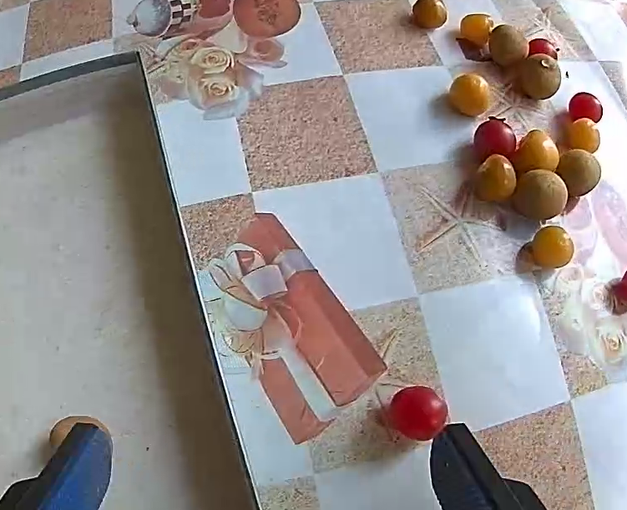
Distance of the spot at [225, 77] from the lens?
27.4 centimetres

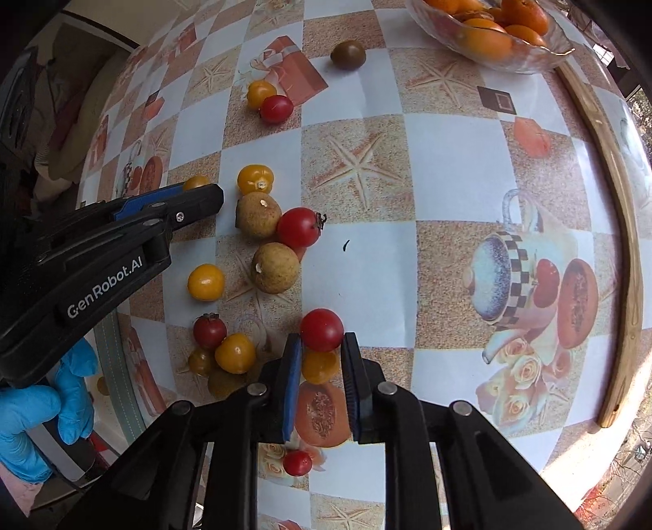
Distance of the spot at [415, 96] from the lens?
11.4 centimetres

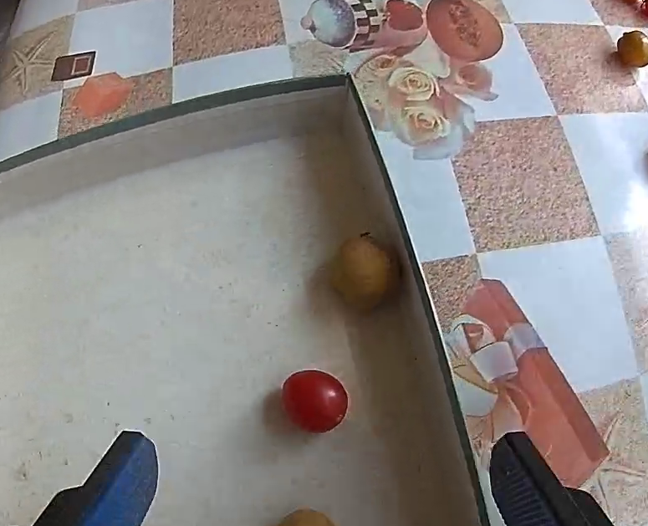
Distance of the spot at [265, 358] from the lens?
19.7 centimetres

